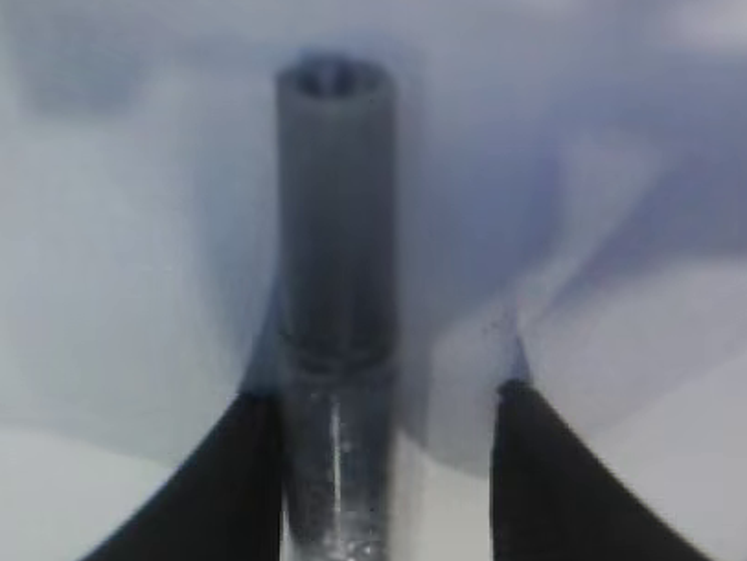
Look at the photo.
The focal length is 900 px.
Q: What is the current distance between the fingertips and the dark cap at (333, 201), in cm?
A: 4.0
